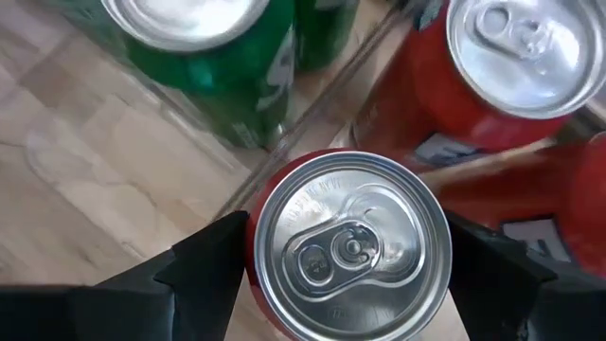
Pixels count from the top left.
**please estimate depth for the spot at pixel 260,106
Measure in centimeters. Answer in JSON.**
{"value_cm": 13.5}

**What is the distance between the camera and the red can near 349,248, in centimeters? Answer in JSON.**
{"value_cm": 8.3}

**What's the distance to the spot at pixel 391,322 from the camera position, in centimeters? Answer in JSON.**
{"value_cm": 7.9}

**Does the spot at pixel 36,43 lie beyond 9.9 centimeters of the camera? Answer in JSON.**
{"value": true}

